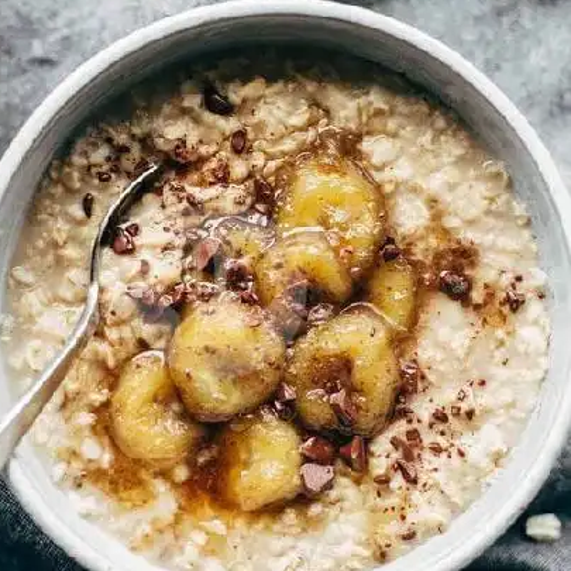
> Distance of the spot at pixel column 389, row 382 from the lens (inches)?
19.5in
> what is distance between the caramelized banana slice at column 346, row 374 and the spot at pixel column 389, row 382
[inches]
0.4in
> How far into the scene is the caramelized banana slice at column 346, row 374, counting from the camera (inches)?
19.4in
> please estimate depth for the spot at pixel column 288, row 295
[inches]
19.4in
